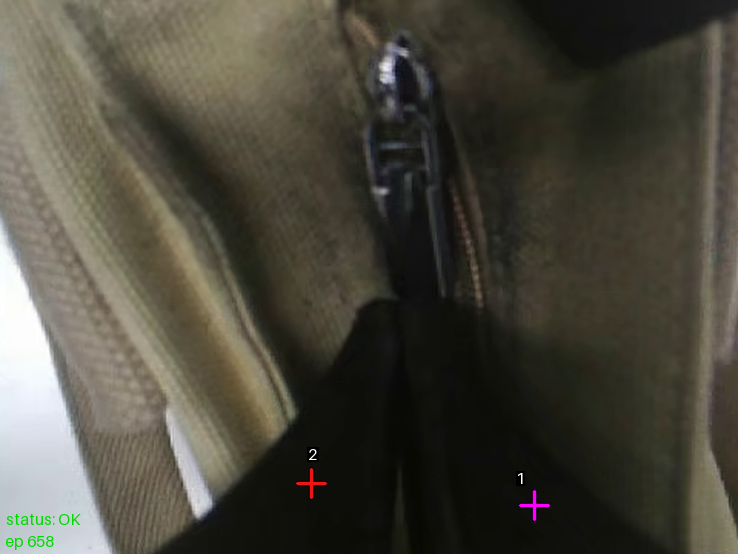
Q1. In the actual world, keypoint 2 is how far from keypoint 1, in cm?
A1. About 2.1 cm

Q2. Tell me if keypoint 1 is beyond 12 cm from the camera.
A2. No

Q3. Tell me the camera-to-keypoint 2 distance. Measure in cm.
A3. About 7.6 cm

